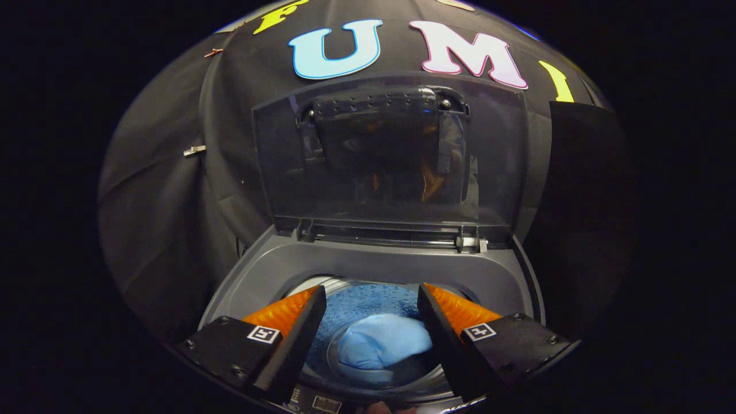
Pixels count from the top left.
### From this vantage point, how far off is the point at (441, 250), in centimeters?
20.7cm.

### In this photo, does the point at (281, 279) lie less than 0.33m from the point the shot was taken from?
Yep.

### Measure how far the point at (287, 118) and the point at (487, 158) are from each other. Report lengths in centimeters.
24.0cm.

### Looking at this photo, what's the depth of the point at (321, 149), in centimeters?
19.9cm.

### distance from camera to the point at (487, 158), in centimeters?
16.9cm.

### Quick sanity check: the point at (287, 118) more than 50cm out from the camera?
Nope.

